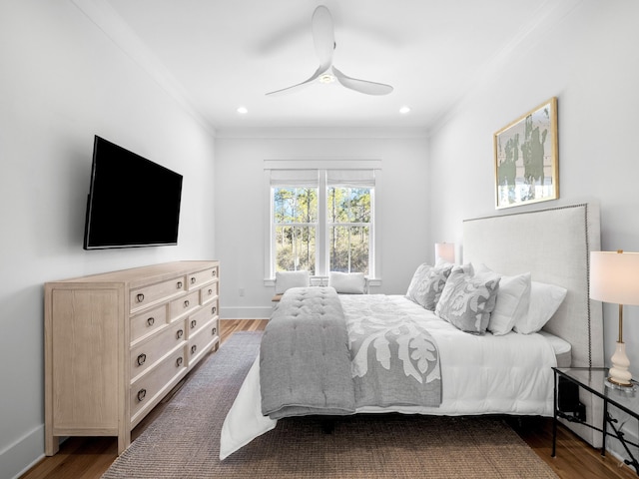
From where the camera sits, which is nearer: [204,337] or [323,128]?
[204,337]

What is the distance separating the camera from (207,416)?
2238 millimetres

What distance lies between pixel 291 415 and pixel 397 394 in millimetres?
630

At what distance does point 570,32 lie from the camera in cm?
215

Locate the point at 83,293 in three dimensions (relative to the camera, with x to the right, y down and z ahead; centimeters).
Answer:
(-134, 31, 184)

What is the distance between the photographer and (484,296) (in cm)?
215

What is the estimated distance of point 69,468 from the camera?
1731 millimetres

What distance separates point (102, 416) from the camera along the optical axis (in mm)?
1839

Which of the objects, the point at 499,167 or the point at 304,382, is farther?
the point at 499,167

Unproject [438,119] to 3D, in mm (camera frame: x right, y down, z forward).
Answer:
(1626, -1640, 4402)

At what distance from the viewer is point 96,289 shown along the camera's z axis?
1.84 meters

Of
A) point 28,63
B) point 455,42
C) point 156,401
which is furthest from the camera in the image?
point 455,42

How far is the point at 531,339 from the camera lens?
2.04 m

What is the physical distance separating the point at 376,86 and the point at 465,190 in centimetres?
169

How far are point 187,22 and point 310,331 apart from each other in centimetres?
246

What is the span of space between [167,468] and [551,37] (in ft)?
12.2

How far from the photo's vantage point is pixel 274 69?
312 centimetres

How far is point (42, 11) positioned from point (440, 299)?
3.22 meters

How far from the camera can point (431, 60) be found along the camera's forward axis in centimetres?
299

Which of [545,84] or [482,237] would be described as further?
[482,237]

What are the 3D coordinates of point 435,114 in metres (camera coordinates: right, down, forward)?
(1.54, -1.66, 4.28)

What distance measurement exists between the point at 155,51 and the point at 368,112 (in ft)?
8.18

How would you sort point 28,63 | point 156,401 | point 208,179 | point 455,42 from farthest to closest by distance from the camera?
point 208,179 > point 455,42 > point 156,401 > point 28,63
